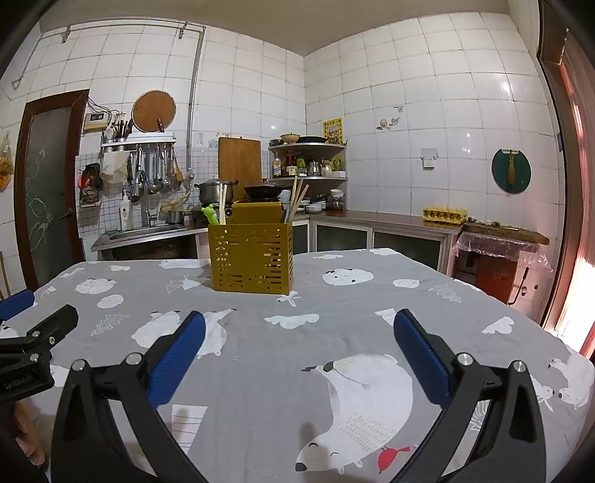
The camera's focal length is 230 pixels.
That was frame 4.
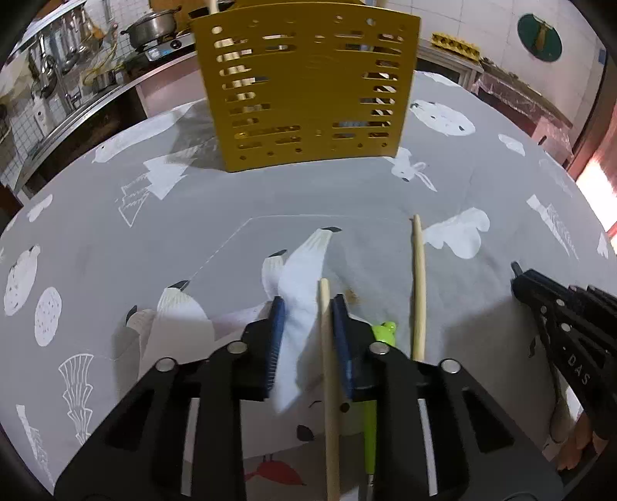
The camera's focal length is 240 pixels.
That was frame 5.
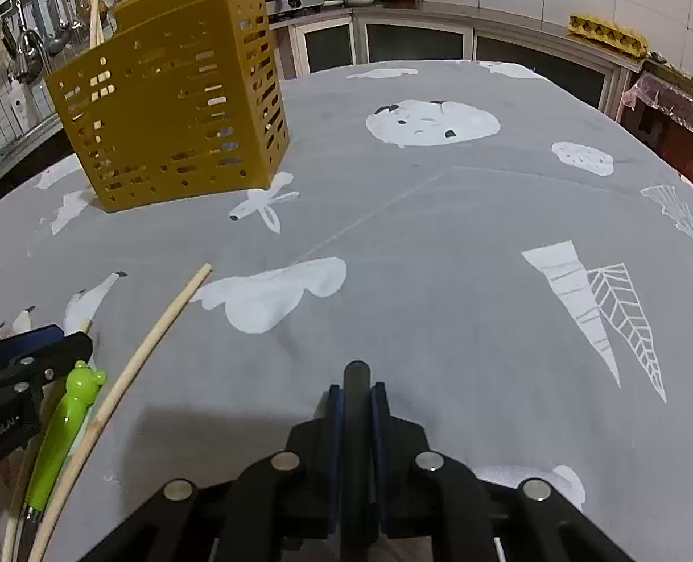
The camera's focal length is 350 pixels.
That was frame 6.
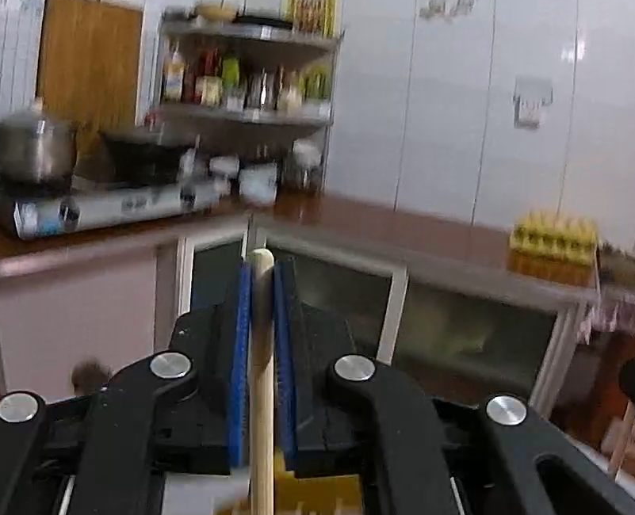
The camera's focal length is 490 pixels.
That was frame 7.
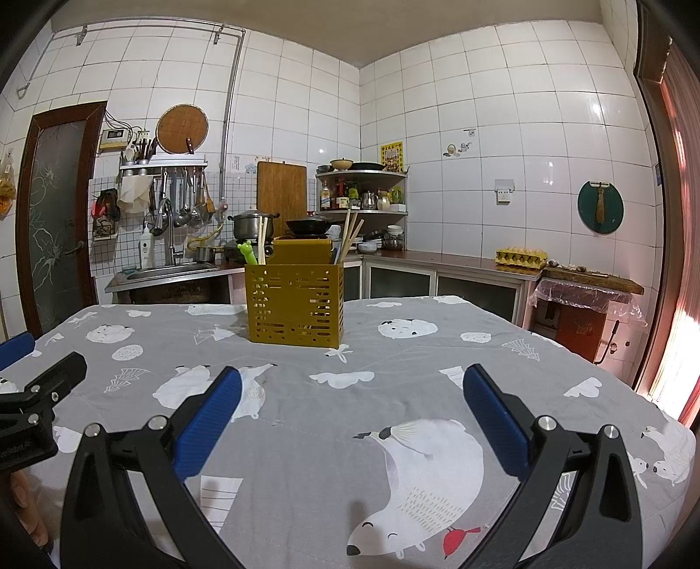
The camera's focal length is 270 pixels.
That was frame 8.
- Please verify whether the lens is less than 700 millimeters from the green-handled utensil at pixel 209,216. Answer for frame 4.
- yes
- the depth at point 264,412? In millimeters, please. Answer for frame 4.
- 163 millimeters
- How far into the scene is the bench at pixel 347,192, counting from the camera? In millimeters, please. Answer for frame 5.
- 170 millimeters
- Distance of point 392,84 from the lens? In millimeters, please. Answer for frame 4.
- 1572 millimeters
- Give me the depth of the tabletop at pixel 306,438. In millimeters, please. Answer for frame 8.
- 218 millimeters
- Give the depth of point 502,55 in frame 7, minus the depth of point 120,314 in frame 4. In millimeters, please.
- 1341 millimeters
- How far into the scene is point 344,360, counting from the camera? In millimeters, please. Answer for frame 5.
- 77 millimeters
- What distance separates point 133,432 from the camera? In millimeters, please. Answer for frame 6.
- 119 millimeters
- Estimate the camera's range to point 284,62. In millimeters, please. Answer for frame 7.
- 1977 millimeters
